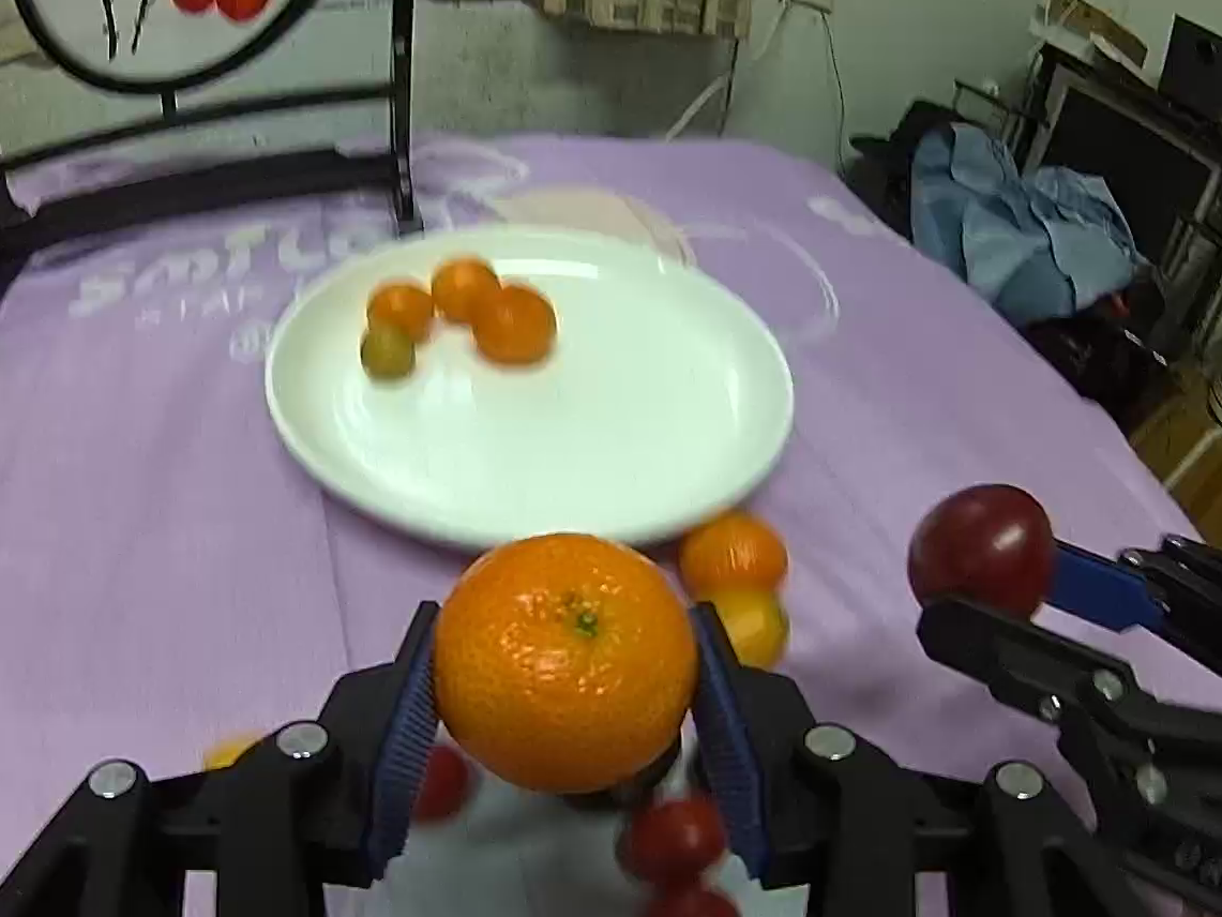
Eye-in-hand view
the white plate seen at (661, 404) compared to the orange seen at (560, 641), nearer ... the orange
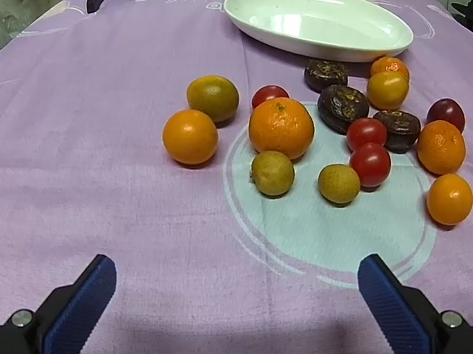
the orange seen at (279, 123) compared to the dark brown fruit seen at (341, 103), nearer ... the orange
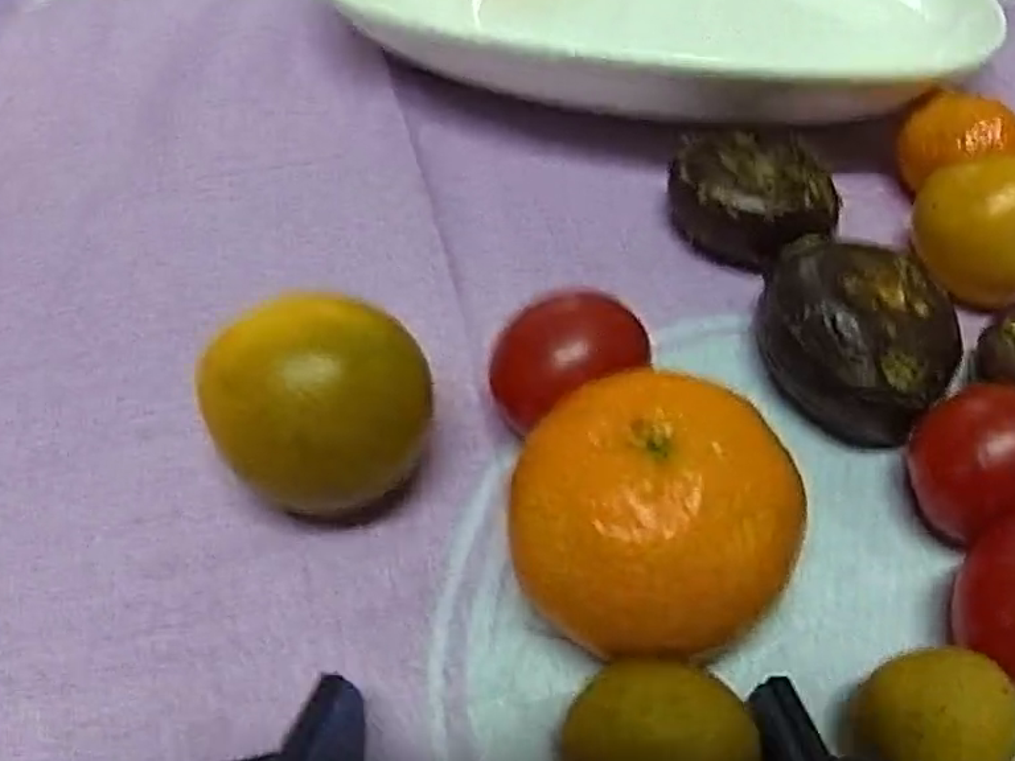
the dark brown fruit seen at (858, 333) compared to the orange seen at (653, 494), nearer ... the orange
